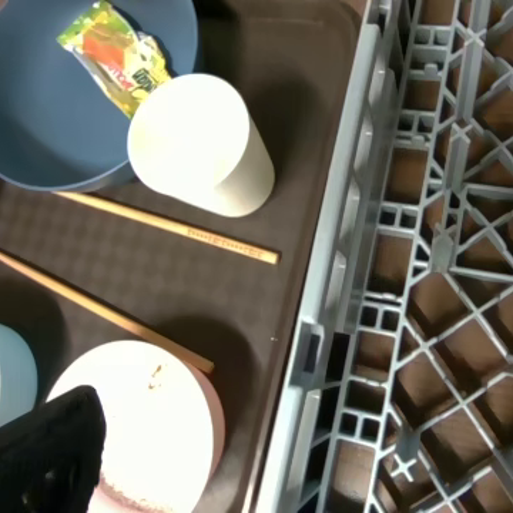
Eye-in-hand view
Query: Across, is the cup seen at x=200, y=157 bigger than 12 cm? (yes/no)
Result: No
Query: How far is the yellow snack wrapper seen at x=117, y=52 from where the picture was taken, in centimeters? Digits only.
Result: 38.2
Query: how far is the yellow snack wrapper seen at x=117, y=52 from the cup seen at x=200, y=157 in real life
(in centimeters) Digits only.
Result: 17.7
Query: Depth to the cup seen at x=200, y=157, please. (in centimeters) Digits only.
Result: 28.3
